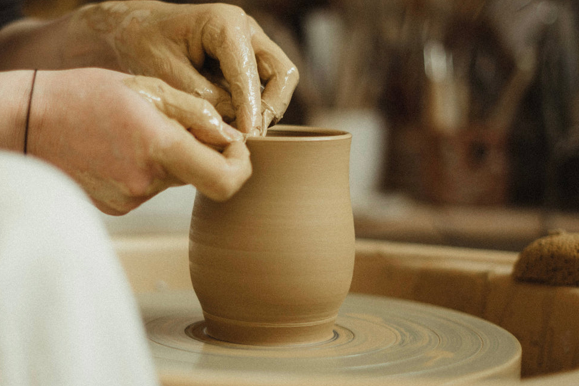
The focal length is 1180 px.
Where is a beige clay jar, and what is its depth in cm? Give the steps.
Pixel: (277, 242)
Opposite edges: (245, 342), (314, 130)
Span in pixels = sqrt((314 - 245)^2 + (342 - 130)^2) = 223 px
Physical span ≈ 15.0 cm
Depth = focal length * physical span / span in pixels = 1180 * 15.0 / 223 = 79.4 cm
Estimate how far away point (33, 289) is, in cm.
55.7
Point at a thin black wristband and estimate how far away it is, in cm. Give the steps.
Pixel: (28, 112)
Opposite edges: (23, 152), (34, 71)
Span in pixels = sqrt((34 - 23)^2 + (152 - 71)^2) = 82 px
Physical span ≈ 5.0 cm
Depth = focal length * physical span / span in pixels = 1180 * 5.0 / 82 = 72.0 cm
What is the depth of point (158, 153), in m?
0.688
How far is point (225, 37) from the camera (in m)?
0.827
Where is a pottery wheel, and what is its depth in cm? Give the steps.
Pixel: (349, 343)
Opposite edges: (147, 331), (519, 349)
Span in pixels = sqrt((519 - 147)^2 + (349 - 331)^2) = 372 px
Physical span ≈ 25.5 cm
Depth = focal length * physical span / span in pixels = 1180 * 25.5 / 372 = 80.9 cm
